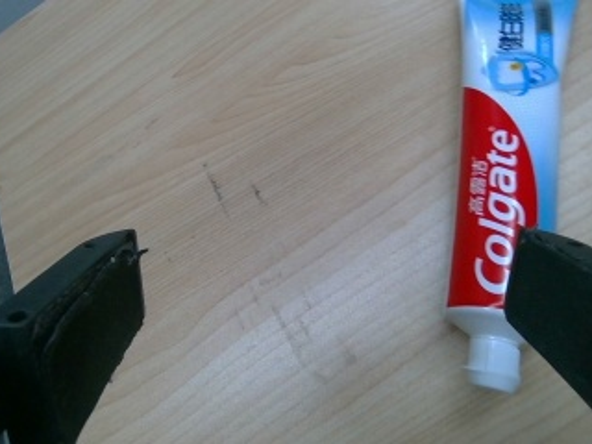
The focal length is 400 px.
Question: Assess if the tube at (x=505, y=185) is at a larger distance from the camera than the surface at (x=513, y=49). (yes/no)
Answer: no

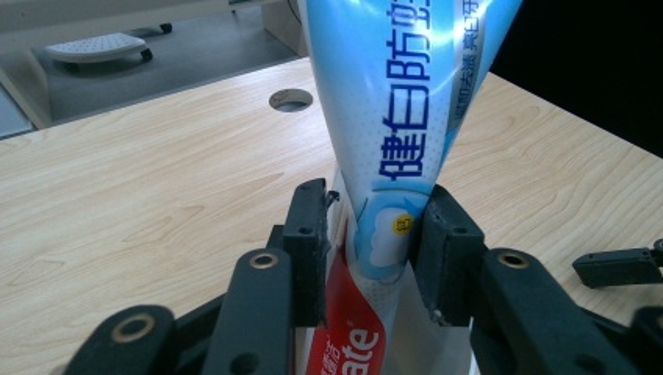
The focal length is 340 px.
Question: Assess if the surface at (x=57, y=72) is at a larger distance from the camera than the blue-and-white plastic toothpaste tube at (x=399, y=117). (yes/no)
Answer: yes

